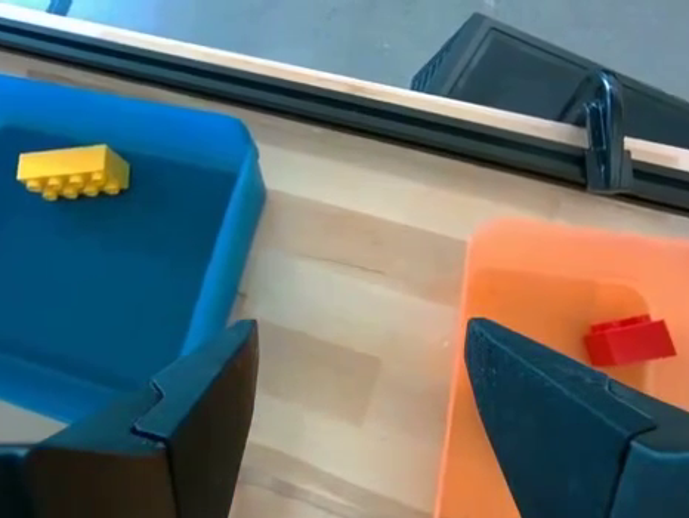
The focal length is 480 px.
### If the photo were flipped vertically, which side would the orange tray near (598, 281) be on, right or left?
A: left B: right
B

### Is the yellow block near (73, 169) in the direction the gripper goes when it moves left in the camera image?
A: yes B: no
A

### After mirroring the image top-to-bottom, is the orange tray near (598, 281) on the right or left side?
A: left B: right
B

